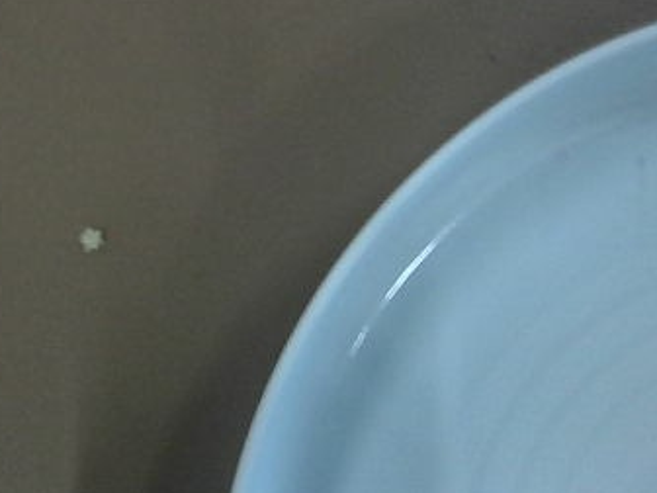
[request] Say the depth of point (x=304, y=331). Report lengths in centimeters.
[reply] 13.8cm or so.
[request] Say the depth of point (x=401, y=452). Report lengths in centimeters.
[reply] 14.6cm or so.
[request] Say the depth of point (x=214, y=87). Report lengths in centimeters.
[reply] 14.3cm or so.
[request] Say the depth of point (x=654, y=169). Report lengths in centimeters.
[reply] 14.8cm or so.
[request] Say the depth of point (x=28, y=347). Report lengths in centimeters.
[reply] 14.1cm or so.
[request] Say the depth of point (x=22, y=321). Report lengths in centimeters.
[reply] 14.0cm or so.
